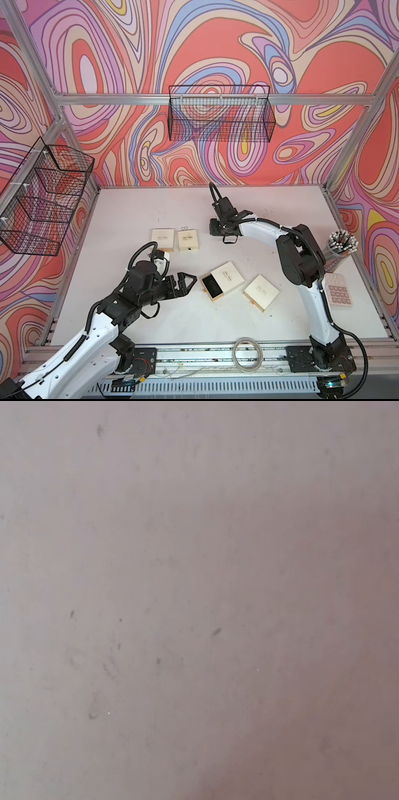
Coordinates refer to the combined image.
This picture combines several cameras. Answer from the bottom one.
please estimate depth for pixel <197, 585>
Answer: 4.5 inches.
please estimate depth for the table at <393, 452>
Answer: 4.5 inches.
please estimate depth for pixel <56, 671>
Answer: 4.6 inches.
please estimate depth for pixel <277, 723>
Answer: 4.2 inches.
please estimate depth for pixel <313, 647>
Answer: 4.3 inches.
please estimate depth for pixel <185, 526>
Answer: 4.7 inches.
